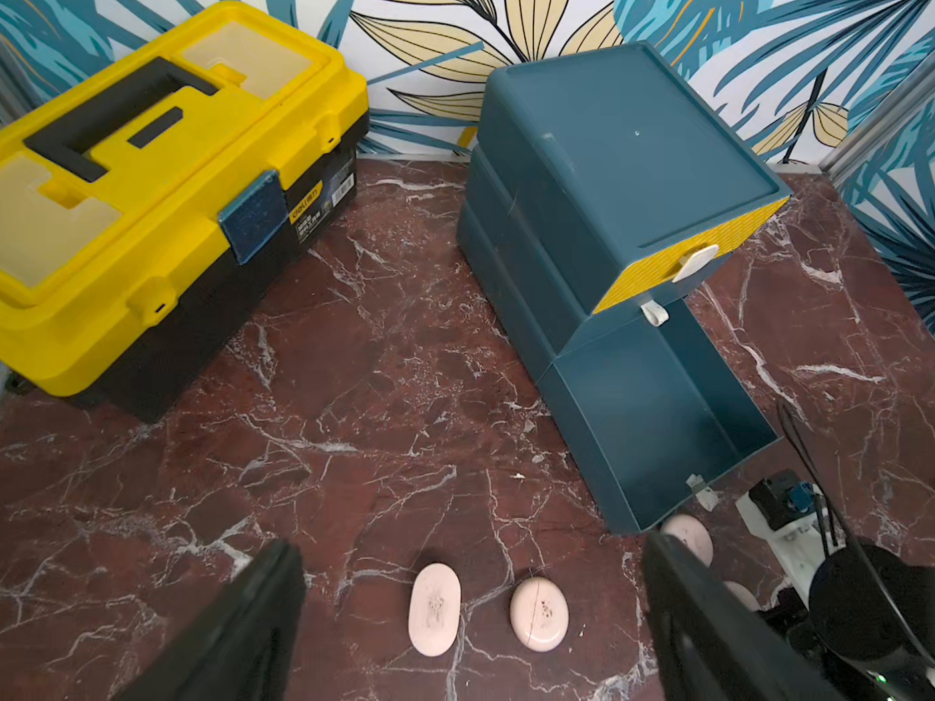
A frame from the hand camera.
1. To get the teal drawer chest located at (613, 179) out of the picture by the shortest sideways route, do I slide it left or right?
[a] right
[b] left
[a] right
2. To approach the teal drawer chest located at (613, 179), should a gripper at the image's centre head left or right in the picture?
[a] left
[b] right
[b] right
